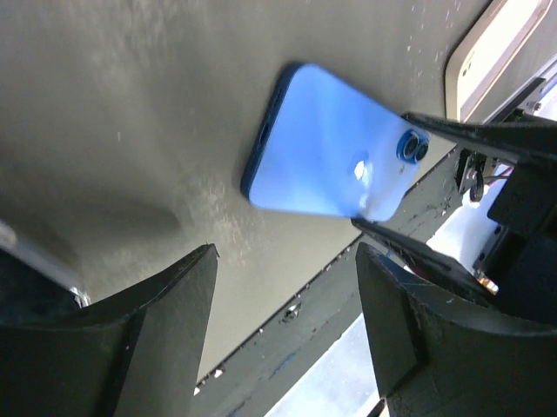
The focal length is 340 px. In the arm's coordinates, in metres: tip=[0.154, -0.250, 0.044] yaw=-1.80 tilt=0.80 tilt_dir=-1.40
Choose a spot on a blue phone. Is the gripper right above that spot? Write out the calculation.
Blue phone: pixel (333, 154)
Going straight down, the gripper lands at: (237, 219)
Offset right in the picture ≈ 0.057 m
Offset up in the picture ≈ 0.021 m
Picture right, in the arm's axes = (cos(yaw), sin(yaw)) = (cos(-1.80), sin(-1.80)) = (-0.227, -0.974)
Picture up, in the arm's axes = (-sin(yaw), cos(yaw)) = (0.974, -0.227)
Move = offset right · picture right + offset up · picture up = 0.057 · (-0.227, -0.974) + 0.021 · (0.974, -0.227) = (0.008, -0.060) m
Goal = tip + move = (0.154, -0.250) + (0.008, -0.060) = (0.162, -0.310) m
Distance to move = √(0.008² + (-0.060)²) = 0.061 m
Lined up (within 0.02 m)? 0.061 ≥ 0.02, so no
